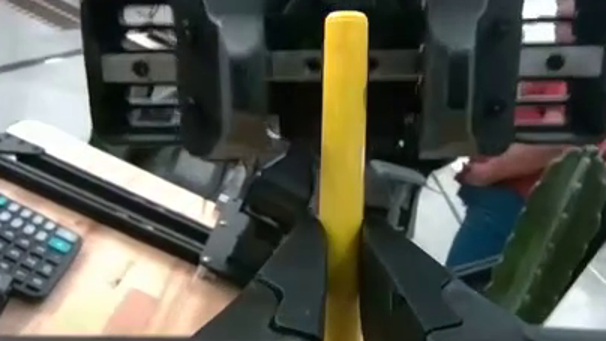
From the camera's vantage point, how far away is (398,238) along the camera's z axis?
0.094 metres

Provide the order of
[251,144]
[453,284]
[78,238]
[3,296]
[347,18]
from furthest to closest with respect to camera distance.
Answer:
[78,238], [3,296], [251,144], [347,18], [453,284]

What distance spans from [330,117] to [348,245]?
26mm

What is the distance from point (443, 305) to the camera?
6.8 centimetres

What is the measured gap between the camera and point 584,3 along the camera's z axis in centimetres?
16.6

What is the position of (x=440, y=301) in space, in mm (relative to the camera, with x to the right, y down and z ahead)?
(19, 18, 69)

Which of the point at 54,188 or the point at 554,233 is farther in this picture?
the point at 54,188

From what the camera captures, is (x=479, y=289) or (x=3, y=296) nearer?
(x=3, y=296)

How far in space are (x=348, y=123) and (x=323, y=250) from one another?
0.027 m

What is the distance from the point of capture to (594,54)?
16.2 cm

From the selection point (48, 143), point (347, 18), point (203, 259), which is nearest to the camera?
point (347, 18)

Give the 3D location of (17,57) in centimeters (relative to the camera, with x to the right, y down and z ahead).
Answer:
(-194.6, -76.6, 325.2)

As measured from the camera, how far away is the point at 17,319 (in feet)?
1.456

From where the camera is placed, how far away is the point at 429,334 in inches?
2.55

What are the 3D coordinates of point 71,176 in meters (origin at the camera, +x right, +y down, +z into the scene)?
(-0.317, 0.008, 0.660)

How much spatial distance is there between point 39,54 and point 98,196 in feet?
11.091

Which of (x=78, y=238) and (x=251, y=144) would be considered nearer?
(x=251, y=144)

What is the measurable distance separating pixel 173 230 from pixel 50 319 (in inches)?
8.64

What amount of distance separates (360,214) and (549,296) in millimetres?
486

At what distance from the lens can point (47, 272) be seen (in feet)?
1.603

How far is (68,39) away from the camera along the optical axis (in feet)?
13.200

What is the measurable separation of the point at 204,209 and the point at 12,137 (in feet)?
0.947

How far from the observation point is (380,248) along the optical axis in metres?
0.089
